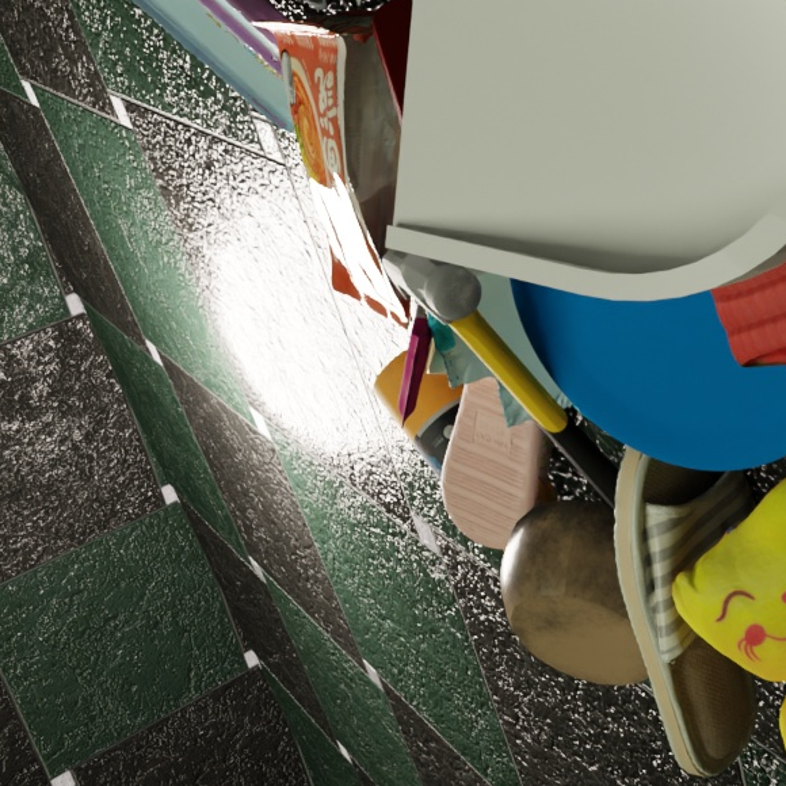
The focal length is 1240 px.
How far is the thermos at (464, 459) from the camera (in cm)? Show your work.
Opposite edges: (393, 357), (505, 545)
Actual size parallel to the image plane: about 19.5 cm
Size in the image = sqrt((505 - 393)^2 + (545 - 357)^2) = 219 px
Depth = focal length * actual size / size in the image = 1240 * 19.5 / 219 = 110.4 cm
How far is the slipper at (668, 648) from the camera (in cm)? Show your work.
Opposite edges: (683, 469), (685, 771)
Actual size parallel to the image plane: about 20.3 cm
Size in the image = sqrt((685 - 683)^2 + (771 - 469)^2) = 302 px
Depth = focal length * actual size / size in the image = 1240 * 20.3 / 302 = 83.4 cm
